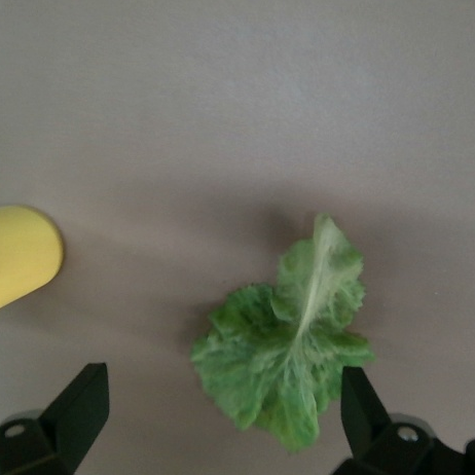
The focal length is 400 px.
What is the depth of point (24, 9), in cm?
25.9
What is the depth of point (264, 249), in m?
0.277
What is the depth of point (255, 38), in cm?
24.9
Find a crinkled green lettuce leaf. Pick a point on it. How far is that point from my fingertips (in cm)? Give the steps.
Where the fingertips would meet: pixel (228, 375), depth: about 16.4 cm
Crinkled green lettuce leaf: pixel (273, 355), depth: about 27.5 cm
Ahead = object depth - fingertip depth = 27.5 - 16.4 = 11.1 cm
Right of the fingertips: about 2.4 cm
Down from the fingertips: about 2.6 cm
Distance = sqrt(ahead^2 + right^2 + down^2) = sqrt(11.1^2 + 2.4^2 + 2.6^2) = 11.7 cm
